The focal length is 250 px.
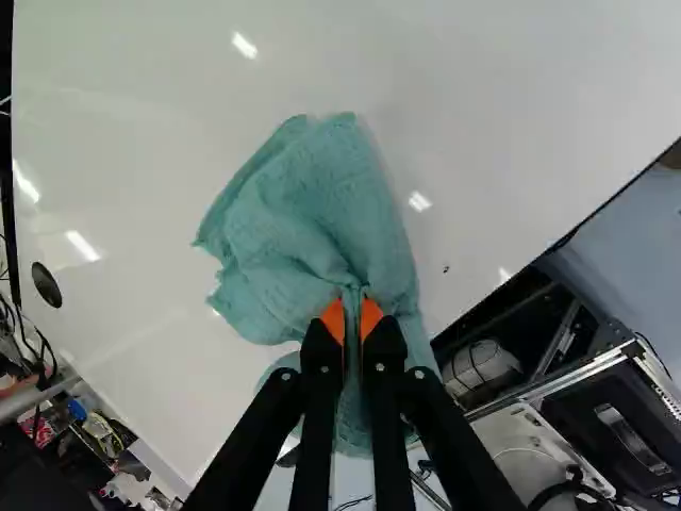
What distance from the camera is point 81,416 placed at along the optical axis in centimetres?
62.4

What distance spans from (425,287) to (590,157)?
125mm

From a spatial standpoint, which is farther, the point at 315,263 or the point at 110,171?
the point at 110,171

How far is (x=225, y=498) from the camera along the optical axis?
0.078 metres

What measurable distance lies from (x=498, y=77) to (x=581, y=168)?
71 millimetres

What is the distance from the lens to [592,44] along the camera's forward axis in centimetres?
12.6

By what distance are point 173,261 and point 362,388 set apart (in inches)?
10.52

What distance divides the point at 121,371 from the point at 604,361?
2.528 ft

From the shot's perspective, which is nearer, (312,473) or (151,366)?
(312,473)

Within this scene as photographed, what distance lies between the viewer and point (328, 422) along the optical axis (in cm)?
10.2

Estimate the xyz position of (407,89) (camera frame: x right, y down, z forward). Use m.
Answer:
(0.036, -0.112, 0.161)

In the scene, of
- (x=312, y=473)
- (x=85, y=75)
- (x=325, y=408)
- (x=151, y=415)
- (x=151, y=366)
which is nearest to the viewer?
(x=312, y=473)

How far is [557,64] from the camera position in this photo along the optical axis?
13.4cm

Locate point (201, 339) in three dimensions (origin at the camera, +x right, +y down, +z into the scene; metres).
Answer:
(-0.186, 0.092, 0.319)

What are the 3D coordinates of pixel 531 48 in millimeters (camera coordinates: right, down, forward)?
(99, -119, 135)

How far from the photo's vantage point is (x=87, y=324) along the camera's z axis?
42.1 centimetres

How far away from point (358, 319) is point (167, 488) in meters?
0.759

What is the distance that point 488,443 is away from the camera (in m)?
0.465

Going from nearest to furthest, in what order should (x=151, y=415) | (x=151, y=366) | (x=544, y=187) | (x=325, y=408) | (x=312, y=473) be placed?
(x=312, y=473), (x=325, y=408), (x=544, y=187), (x=151, y=366), (x=151, y=415)

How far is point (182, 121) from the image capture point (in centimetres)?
22.5

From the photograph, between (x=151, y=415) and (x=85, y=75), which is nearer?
(x=85, y=75)

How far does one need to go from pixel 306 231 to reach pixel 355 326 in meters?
0.076

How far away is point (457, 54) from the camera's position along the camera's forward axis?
0.483 feet
